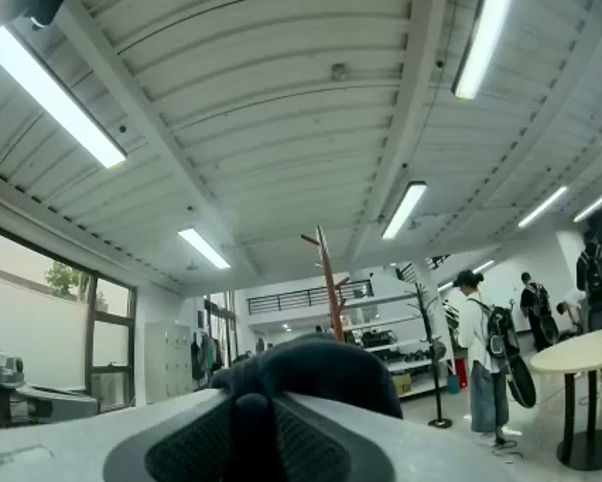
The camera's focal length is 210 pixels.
Nearer to camera: the surface at column 421, row 414, or the surface at column 444, row 363?
Answer:
The closer one is the surface at column 421, row 414.
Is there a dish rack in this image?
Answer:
no
